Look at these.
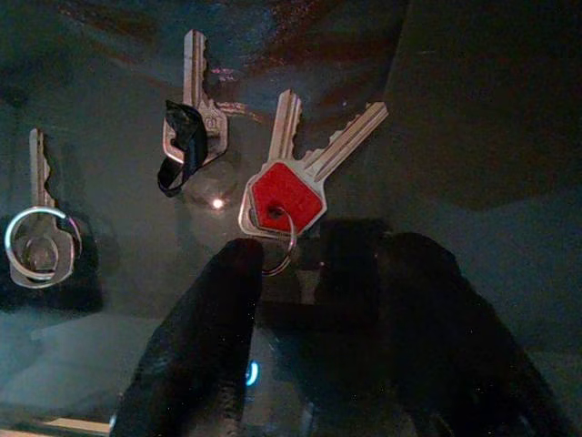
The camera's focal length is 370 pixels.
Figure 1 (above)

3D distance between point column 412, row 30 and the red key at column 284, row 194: 7.0 cm.
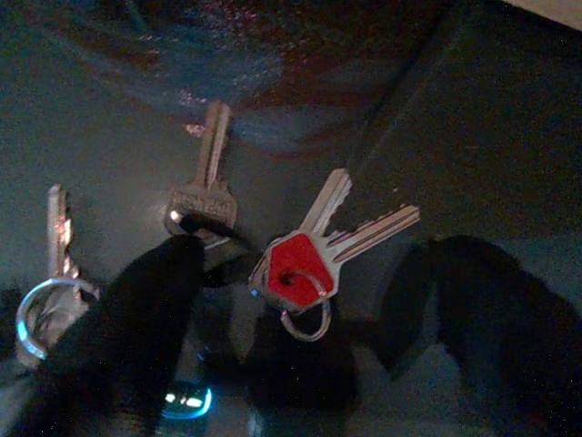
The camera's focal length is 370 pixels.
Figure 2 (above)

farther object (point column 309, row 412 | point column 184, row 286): Point column 309, row 412.
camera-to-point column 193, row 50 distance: 11.8 cm.
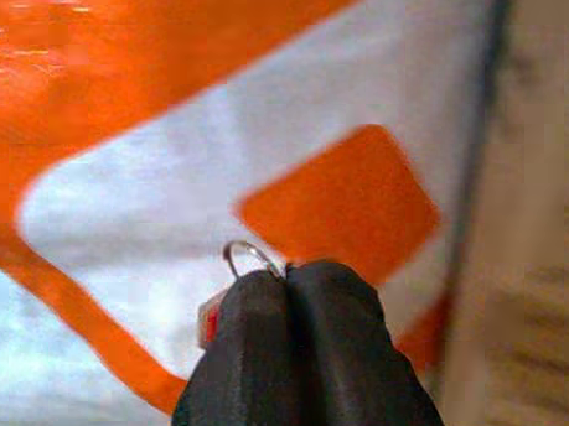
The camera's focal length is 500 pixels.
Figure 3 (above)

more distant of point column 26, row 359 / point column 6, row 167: Point column 26, row 359.
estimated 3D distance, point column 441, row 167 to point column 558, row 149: 7.0 cm.
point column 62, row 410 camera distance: 20.7 cm.
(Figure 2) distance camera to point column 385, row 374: 11.1 cm.
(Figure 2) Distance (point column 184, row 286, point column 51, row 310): 5.3 cm.
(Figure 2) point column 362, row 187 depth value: 11.4 cm.
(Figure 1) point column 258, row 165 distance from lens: 12.4 cm.
